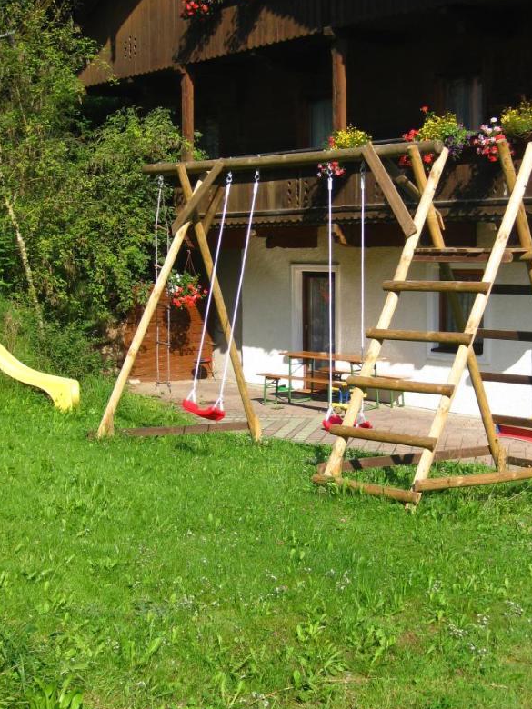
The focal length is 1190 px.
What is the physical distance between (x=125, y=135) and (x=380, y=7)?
4.80 meters

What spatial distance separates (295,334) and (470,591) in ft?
42.6

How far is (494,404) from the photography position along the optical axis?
15579 mm

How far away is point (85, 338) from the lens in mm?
16121

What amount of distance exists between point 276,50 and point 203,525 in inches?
513

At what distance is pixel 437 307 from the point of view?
16.5 m

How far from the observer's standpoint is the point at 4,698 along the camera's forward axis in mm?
4515

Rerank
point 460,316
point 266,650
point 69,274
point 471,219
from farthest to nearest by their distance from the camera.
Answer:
point 69,274 → point 471,219 → point 460,316 → point 266,650

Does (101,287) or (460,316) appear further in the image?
(101,287)

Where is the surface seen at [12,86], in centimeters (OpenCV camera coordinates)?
(-368, -389, 1743)

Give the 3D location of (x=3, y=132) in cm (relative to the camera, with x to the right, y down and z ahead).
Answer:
(-377, -319, 1723)

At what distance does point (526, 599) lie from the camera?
6.35m

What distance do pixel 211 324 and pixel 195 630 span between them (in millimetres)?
14770

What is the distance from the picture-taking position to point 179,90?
22627 mm

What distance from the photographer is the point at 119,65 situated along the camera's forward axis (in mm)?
21890

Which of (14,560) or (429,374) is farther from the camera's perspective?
(429,374)

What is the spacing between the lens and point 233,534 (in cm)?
711

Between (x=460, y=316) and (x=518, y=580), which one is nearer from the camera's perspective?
(x=518, y=580)

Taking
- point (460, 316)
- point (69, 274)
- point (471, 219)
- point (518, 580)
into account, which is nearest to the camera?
point (518, 580)

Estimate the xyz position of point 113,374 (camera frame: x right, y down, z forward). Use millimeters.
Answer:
(-2158, 289, 16922)

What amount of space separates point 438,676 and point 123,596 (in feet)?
5.17

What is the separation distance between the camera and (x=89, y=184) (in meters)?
17.6

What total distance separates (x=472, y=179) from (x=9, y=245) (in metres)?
6.48
